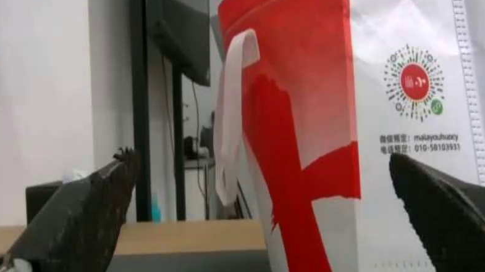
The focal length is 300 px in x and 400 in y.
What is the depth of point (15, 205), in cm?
87.6
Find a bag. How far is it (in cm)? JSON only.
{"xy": [348, 68], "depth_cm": 22.6}
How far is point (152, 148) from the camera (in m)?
1.155
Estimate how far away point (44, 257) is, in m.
0.071
